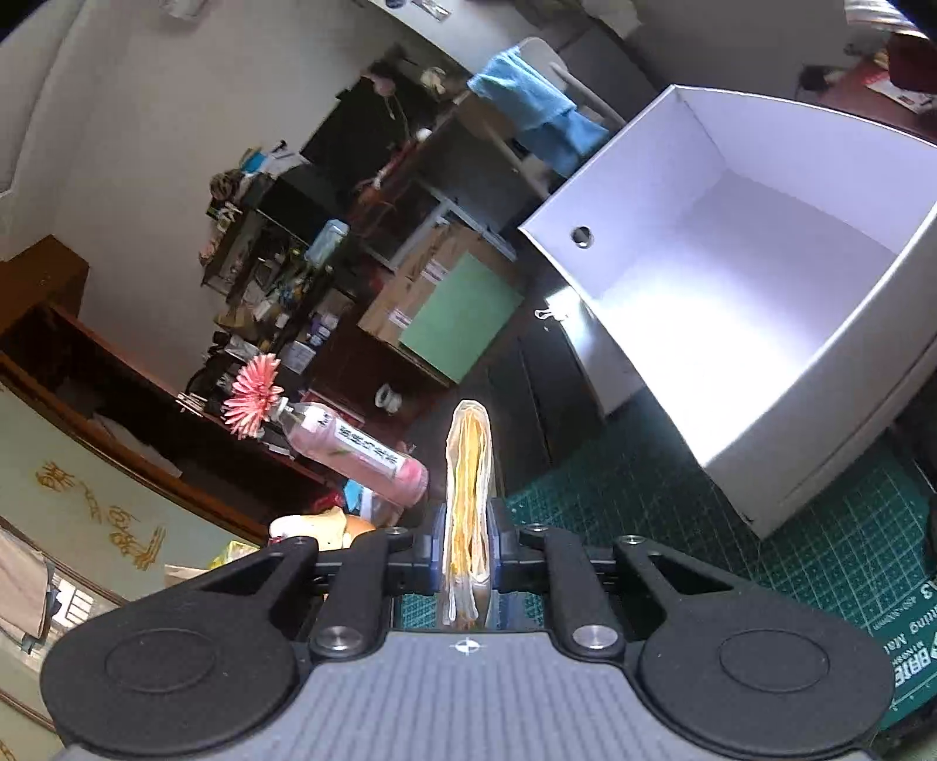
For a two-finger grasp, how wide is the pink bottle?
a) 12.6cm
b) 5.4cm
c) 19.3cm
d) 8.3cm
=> b)
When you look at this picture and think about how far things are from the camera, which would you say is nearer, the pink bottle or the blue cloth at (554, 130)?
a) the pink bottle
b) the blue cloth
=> a)
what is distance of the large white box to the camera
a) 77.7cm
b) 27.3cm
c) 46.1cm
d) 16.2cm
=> b)
